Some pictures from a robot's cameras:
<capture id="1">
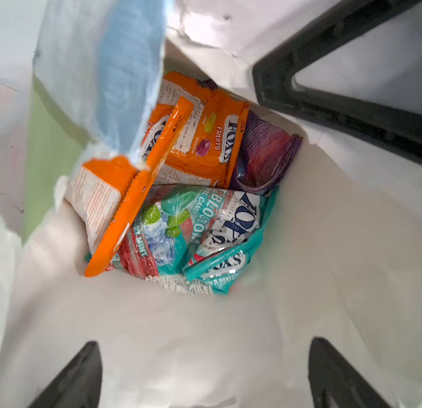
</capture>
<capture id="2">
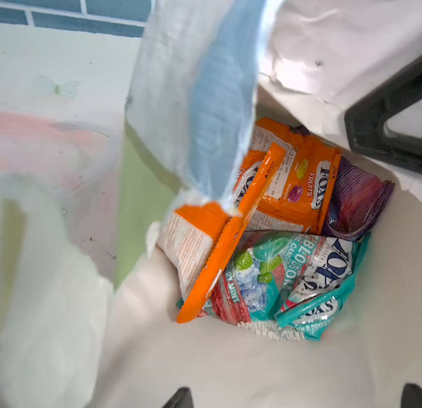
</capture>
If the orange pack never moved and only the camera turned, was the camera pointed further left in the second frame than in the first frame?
yes

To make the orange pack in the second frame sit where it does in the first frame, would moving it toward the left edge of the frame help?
yes

